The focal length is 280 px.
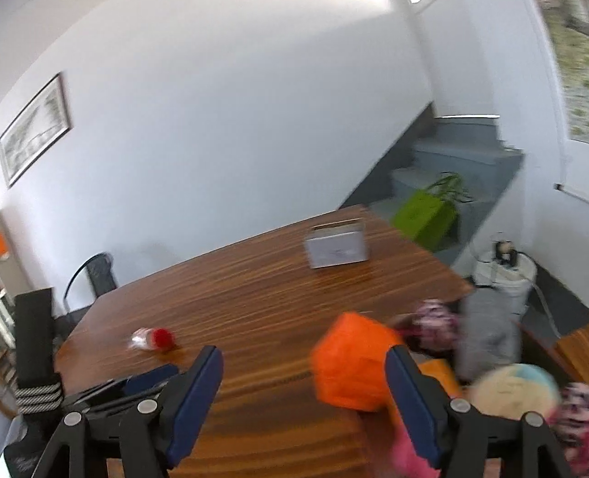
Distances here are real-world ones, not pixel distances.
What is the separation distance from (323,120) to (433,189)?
0.926 m

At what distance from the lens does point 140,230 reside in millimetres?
2026

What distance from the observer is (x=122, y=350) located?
464 mm

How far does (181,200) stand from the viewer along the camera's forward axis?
6.437ft

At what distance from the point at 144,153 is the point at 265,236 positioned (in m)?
1.578

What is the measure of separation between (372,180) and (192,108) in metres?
1.382

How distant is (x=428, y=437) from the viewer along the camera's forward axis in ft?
0.189

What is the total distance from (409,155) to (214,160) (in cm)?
139.4

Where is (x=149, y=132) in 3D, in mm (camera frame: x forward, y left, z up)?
(1763, 1056, 818)

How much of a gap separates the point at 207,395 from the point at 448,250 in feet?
4.244

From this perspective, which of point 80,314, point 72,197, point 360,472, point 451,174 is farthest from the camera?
point 80,314

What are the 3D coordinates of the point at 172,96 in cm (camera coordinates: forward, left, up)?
(168.4, 86.2, 104.5)

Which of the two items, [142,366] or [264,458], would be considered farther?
[142,366]

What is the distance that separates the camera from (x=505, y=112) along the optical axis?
98.6 cm

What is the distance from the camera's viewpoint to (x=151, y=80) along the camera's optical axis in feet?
5.316

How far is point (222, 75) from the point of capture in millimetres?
1652

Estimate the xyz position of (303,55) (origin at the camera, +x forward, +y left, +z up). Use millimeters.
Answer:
(1618, -50, 1262)

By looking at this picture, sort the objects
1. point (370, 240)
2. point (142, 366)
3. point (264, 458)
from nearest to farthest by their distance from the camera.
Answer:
point (264, 458), point (142, 366), point (370, 240)

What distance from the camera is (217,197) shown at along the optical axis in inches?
77.48

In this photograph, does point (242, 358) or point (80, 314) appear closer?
point (242, 358)

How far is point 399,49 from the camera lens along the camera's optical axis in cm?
157.9

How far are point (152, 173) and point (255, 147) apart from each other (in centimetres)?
80.0

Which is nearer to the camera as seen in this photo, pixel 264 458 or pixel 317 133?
pixel 264 458
